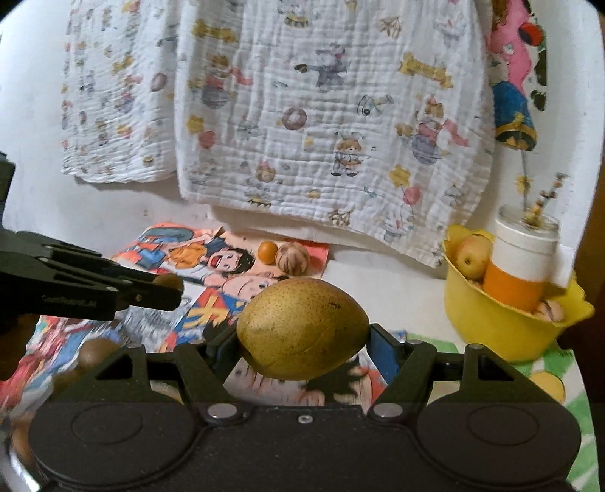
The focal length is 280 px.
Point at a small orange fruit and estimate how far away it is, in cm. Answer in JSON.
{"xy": [267, 252], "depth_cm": 43.8}
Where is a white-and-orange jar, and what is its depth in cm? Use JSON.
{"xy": [524, 265], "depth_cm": 22.9}
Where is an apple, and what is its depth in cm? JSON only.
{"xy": [471, 256], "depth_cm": 30.5}
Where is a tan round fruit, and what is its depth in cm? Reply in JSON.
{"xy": [292, 258], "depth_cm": 40.5}
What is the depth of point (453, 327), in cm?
32.7
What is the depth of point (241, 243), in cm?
48.9
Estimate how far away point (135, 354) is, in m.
0.08
